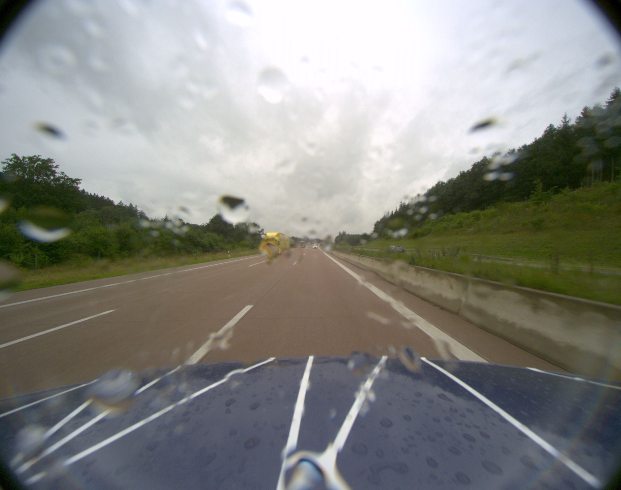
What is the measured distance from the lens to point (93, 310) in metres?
6.20

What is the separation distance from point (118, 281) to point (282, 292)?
10210 millimetres

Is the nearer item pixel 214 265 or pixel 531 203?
pixel 214 265

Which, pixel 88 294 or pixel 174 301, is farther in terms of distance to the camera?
pixel 88 294

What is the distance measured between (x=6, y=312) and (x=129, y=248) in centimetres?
3142

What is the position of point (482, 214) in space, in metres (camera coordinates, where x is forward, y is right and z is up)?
(52.76, 41.34, 7.92)

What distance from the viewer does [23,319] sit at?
5.56 meters

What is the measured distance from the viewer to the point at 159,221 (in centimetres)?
5313

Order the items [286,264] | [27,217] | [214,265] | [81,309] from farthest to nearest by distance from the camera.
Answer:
[27,217] > [214,265] > [286,264] > [81,309]

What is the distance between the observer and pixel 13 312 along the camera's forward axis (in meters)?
6.21

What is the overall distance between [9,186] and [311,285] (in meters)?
63.5

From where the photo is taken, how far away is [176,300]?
712 cm

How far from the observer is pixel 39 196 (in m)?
42.7

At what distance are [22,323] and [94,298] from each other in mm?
2512

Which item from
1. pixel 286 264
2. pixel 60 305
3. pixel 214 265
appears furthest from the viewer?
pixel 214 265

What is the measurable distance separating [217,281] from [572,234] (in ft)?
129

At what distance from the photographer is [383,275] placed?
9.52m

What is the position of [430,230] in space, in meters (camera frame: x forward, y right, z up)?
(67.24, 36.66, 5.27)

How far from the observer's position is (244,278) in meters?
11.4

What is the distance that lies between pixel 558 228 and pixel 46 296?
48552 millimetres

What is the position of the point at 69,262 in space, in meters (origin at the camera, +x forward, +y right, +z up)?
(24.22, -26.90, -1.62)

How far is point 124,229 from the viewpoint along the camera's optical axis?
31814 mm

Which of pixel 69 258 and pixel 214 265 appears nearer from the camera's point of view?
pixel 214 265
